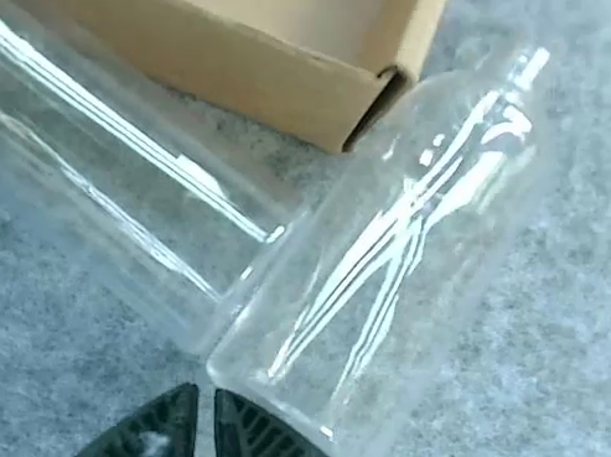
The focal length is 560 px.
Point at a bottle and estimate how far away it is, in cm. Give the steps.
Pixel: (338, 343)
Endpoints: (336, 188), (484, 284)
Span in pixels = √((484 − 336)² + (284 − 188)²) = 176 px
Real span ≈ 4.8 cm
Distance = focal length × real span / span in pixels = 560 × 4.8 / 176 = 15.3 cm
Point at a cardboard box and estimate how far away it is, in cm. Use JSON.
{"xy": [314, 68], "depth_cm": 11.1}
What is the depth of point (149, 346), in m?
0.138
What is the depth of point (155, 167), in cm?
14.5
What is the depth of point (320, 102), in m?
0.124
